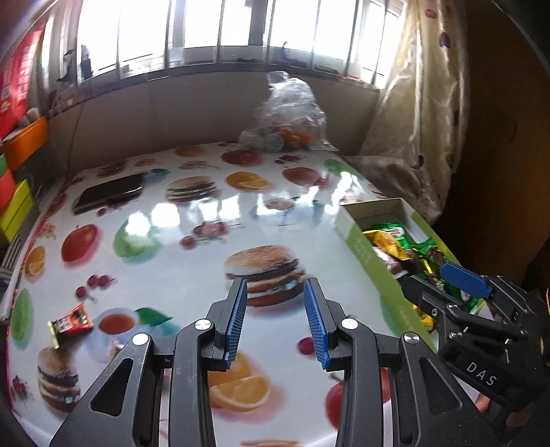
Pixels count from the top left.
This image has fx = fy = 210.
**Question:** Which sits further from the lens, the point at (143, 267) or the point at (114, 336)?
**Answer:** the point at (143, 267)

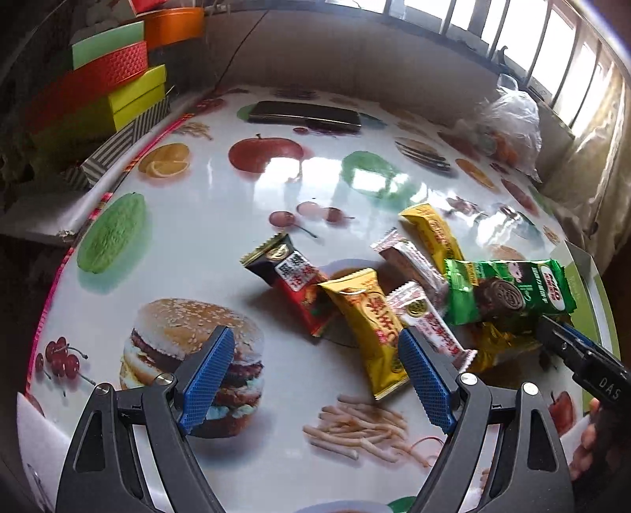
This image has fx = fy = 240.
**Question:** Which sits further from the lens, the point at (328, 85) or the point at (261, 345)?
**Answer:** the point at (328, 85)

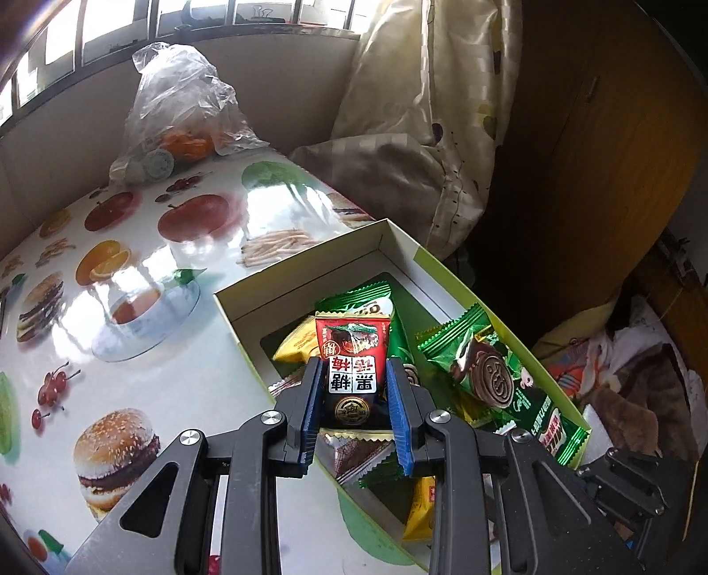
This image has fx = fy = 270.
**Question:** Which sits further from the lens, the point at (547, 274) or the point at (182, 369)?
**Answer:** the point at (547, 274)

